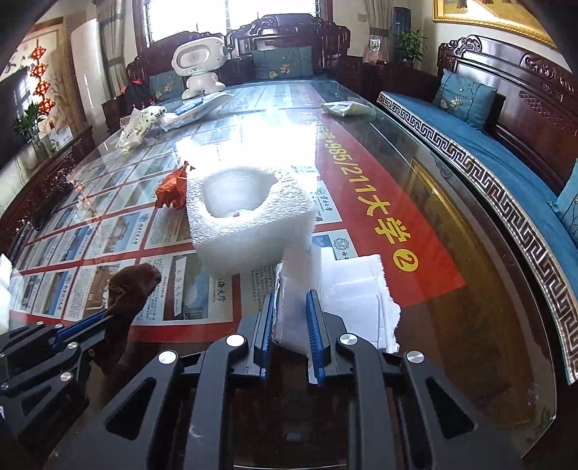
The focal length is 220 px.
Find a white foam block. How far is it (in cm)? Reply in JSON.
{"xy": [239, 208], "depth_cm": 16.8}
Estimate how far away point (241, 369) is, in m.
0.07
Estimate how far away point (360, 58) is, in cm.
107.1
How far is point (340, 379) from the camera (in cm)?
6.3
